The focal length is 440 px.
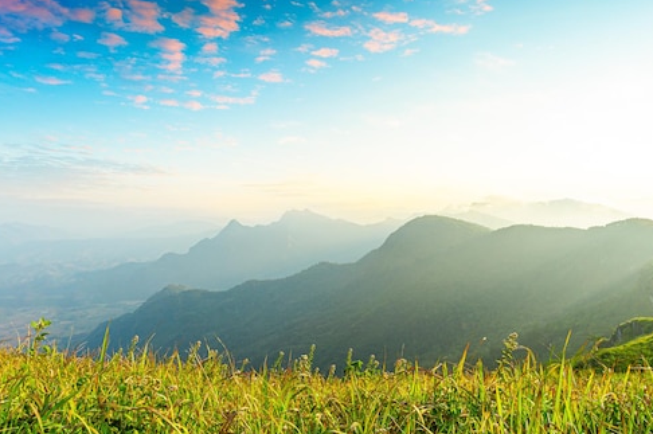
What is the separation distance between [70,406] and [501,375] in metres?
4.27

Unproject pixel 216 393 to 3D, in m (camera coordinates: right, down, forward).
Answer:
(-1.11, 1.82, 4.65)

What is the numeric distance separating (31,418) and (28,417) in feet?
0.10

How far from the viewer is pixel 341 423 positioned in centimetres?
385

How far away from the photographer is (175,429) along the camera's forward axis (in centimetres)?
309

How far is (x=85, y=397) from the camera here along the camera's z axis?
4151 mm

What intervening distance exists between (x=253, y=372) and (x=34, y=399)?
2739mm

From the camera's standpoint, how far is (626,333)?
218 feet

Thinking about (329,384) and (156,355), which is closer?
(329,384)

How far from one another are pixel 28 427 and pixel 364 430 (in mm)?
2456

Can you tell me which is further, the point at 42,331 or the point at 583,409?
the point at 42,331

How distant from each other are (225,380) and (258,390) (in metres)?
1.11

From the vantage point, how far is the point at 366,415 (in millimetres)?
3704

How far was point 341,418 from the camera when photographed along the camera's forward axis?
3.99 meters

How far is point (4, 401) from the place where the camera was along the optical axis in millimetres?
3886

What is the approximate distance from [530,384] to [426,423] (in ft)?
4.17

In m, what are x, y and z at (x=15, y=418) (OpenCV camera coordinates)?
(-2.40, 1.57, 3.65)

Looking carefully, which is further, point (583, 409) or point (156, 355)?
point (156, 355)

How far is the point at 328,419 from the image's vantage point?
3.86 meters

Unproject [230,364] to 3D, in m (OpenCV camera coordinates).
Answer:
(-1.36, 2.14, 6.49)

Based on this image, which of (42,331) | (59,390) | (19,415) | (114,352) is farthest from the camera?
(42,331)

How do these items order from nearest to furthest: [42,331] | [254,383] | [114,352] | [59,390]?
[59,390], [254,383], [114,352], [42,331]

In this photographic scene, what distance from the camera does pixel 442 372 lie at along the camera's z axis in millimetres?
5110
